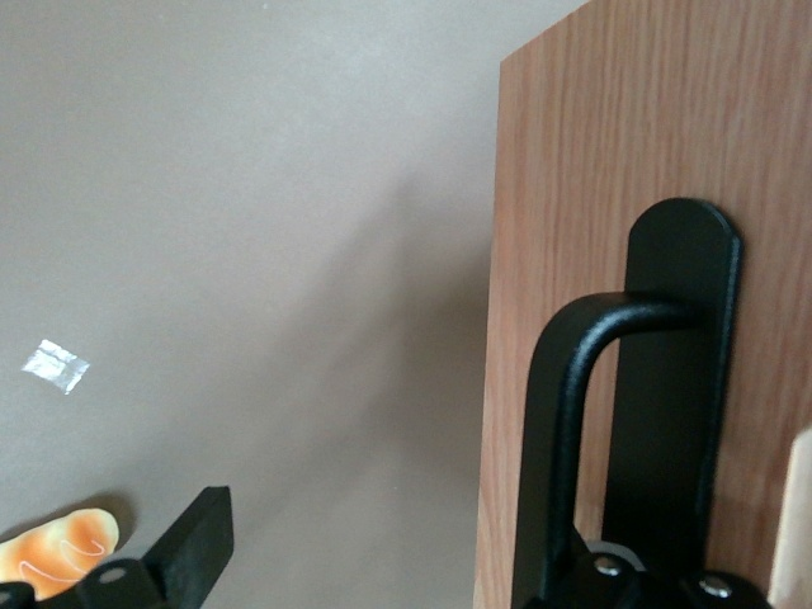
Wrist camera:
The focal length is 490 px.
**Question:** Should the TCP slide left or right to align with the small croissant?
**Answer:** Left

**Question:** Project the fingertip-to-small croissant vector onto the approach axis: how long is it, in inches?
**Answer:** Approximately 5.0 inches

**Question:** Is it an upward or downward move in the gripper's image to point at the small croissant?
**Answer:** Down

